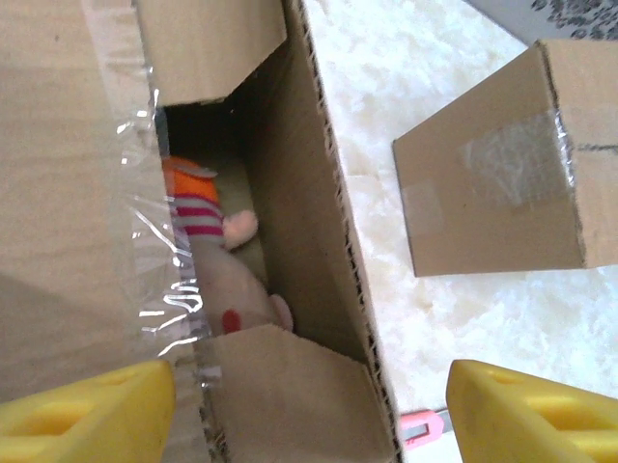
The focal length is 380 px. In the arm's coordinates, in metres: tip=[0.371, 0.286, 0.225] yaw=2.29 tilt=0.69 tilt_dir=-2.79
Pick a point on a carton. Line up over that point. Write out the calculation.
Carton: pixel (507, 174)
Going straight down, the gripper lands at: (266, 351)
Offset right in the image ≈ 0.160 m
Offset up in the image ≈ 0.101 m
Image right, in the arm's axes = (cos(yaw), sin(yaw)) = (cos(2.29), sin(2.29)) = (-0.659, 0.752)
Image up, in the arm's axes = (-sin(yaw), cos(yaw)) = (-0.752, -0.659)
Move = offset right * image right + offset up * image up = 0.160 * (-0.659, 0.752) + 0.101 * (-0.752, -0.659) = (-0.181, 0.054) m
Target = tip + move = (0.371, 0.286) + (-0.181, 0.054) = (0.190, 0.340) m
Distance to move = sqrt((-0.181)^2 + 0.054^2) = 0.189 m
Already lined up (within 0.02 m)? 0.189 >= 0.02, so no
